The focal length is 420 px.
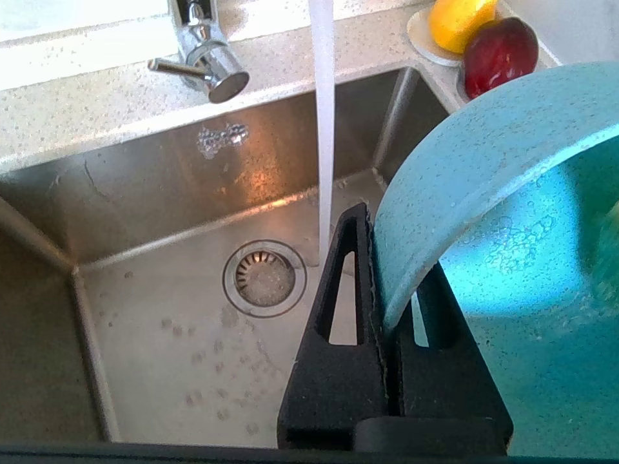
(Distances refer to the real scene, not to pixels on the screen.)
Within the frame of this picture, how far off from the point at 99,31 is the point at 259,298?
360mm

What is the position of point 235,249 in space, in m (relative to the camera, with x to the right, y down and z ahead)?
(-0.106, 0.025, 0.613)

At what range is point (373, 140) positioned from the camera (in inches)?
24.49

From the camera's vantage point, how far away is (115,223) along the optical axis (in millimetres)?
537

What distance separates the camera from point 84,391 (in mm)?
483

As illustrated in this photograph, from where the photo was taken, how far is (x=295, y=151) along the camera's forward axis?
56.8 centimetres

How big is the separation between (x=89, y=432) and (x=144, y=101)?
36.1 cm

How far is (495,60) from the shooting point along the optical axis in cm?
44.3

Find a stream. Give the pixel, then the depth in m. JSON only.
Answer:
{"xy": [324, 129], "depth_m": 0.280}

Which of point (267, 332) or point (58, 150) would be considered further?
point (267, 332)

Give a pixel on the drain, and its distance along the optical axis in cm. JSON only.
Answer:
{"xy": [264, 278], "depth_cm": 59.5}

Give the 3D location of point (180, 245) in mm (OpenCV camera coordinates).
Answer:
(-184, 20, 609)

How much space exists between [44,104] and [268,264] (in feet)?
1.058

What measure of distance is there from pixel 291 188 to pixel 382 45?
0.237m

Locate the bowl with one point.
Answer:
(563, 322)

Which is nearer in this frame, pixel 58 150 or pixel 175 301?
pixel 58 150

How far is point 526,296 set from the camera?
17.2cm

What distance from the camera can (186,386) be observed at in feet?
1.716

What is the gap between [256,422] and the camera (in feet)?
1.660
